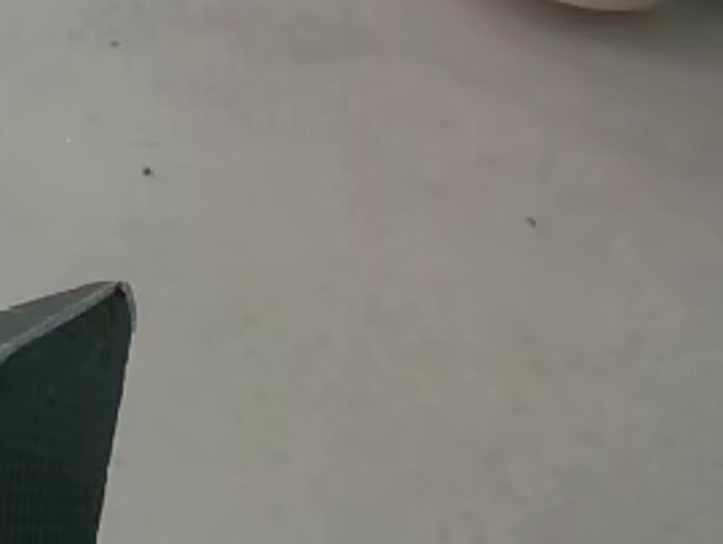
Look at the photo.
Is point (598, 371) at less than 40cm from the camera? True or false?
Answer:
True.
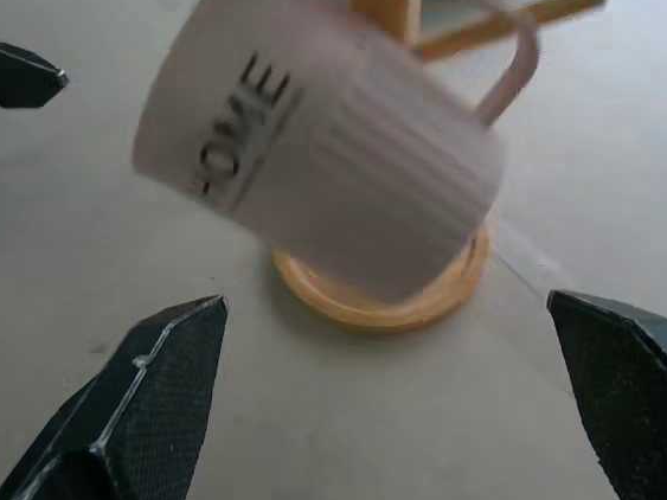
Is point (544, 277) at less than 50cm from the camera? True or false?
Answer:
True.
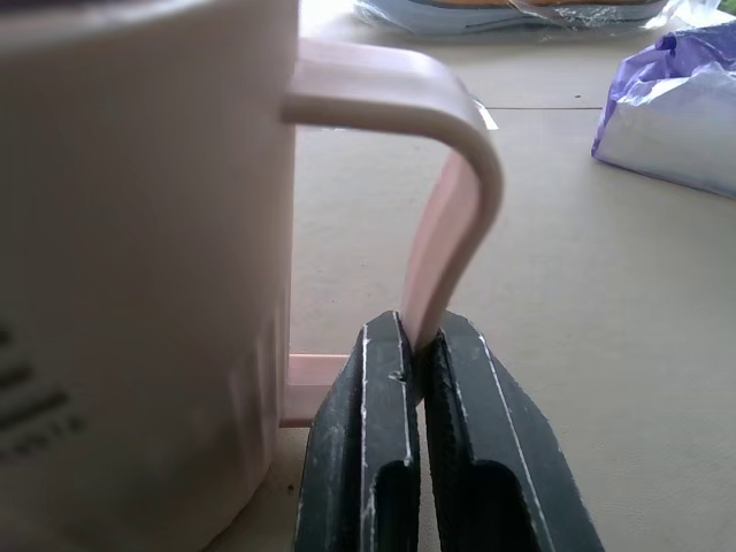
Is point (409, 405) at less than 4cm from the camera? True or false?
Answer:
False.
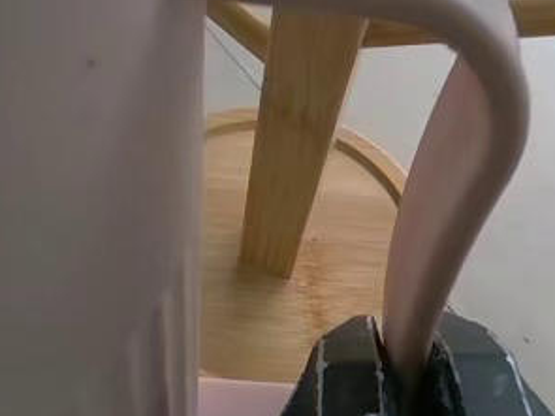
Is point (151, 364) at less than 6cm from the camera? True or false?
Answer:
False.
